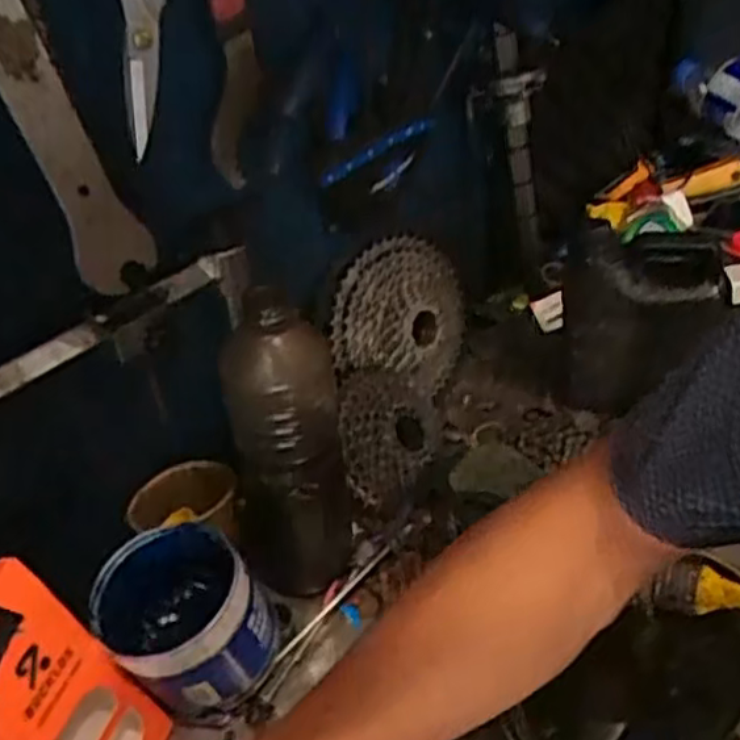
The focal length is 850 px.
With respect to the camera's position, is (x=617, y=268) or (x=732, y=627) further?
(x=617, y=268)

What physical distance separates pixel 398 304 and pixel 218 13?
30.1 cm

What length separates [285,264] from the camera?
28.31 inches

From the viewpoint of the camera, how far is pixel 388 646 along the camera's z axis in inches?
15.77

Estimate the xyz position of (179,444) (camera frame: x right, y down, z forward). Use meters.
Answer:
(-0.137, 0.054, 0.614)

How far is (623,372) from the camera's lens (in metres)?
0.753

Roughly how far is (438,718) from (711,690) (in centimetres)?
27.2

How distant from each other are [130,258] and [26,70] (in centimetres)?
12.1

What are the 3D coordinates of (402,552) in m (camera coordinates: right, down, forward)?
(0.027, 0.147, 0.684)

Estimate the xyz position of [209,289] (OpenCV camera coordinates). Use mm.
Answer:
(-113, -57, 600)

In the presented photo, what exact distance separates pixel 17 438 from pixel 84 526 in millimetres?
90

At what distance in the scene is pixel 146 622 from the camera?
0.620 m

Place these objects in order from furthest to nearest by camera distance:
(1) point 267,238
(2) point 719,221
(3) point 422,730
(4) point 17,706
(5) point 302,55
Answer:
(2) point 719,221, (1) point 267,238, (5) point 302,55, (4) point 17,706, (3) point 422,730

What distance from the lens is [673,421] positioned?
358mm

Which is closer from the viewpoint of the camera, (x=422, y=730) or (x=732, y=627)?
(x=422, y=730)

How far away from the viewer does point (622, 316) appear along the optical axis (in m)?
0.719

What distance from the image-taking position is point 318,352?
557mm

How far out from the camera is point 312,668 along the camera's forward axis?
626 mm

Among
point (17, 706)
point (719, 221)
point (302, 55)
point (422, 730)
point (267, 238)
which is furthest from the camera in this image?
point (719, 221)

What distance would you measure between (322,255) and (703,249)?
0.317m

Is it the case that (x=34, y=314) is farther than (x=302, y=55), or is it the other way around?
(x=302, y=55)

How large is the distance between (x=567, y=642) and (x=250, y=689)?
273 mm

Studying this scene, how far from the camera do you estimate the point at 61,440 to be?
55.2 cm
